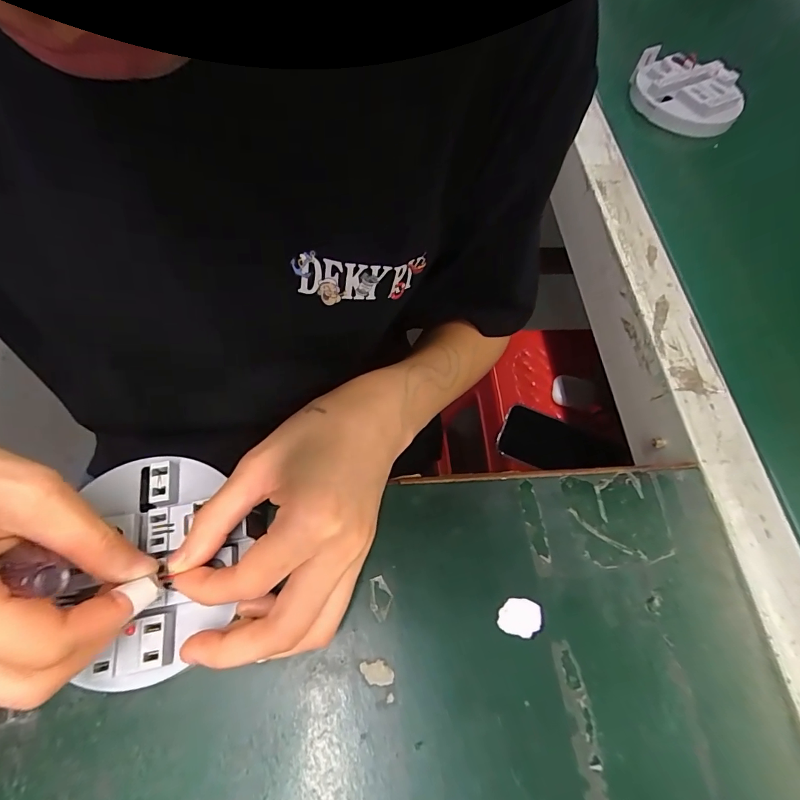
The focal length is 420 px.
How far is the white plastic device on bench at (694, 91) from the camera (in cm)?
40.5
